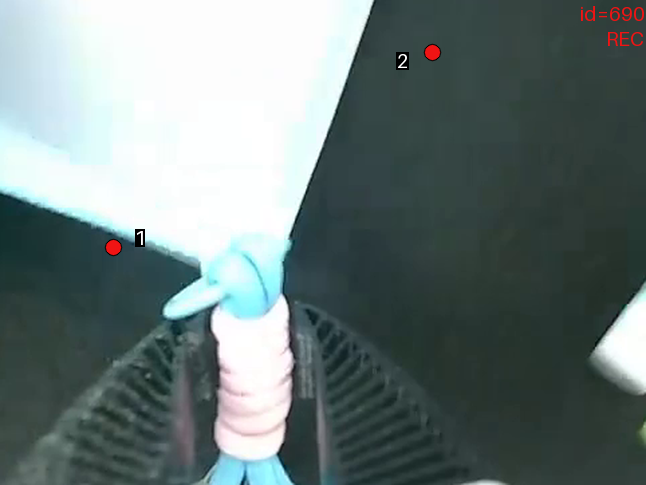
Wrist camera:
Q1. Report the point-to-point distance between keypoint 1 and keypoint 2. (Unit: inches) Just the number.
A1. 4.4

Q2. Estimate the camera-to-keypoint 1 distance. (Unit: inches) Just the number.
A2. 6.9

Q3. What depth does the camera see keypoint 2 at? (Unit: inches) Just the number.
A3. 7.4

